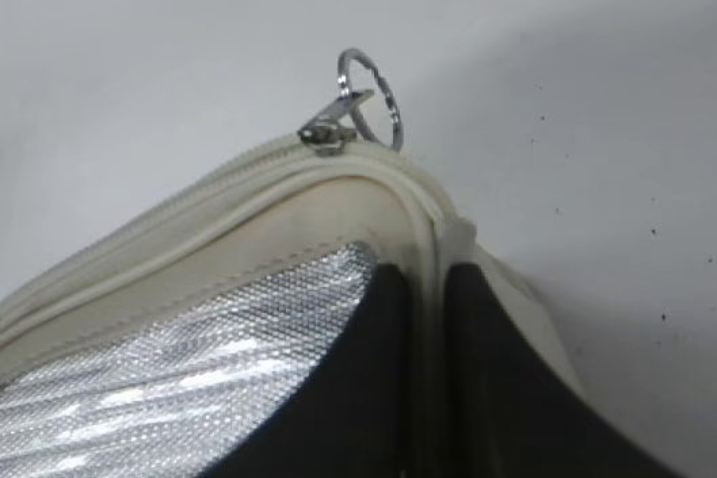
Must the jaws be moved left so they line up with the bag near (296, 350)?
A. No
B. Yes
B

